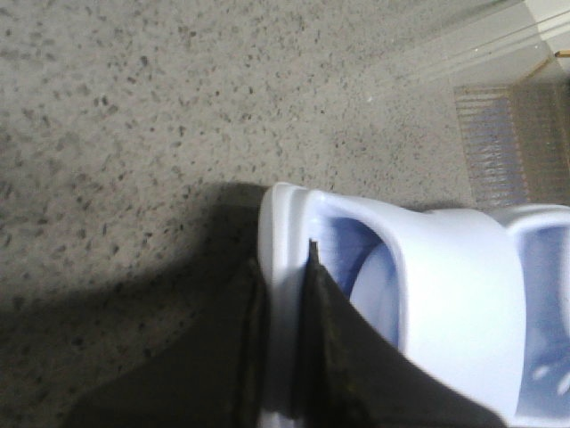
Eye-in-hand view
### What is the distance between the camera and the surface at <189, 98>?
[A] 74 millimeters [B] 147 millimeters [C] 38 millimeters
B

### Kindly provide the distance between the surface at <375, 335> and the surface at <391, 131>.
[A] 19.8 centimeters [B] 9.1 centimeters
A

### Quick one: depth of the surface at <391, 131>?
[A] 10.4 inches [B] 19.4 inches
A

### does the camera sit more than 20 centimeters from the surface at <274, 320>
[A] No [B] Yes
A

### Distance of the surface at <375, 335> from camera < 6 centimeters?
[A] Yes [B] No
B

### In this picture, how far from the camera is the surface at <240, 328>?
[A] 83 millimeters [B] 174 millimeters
A

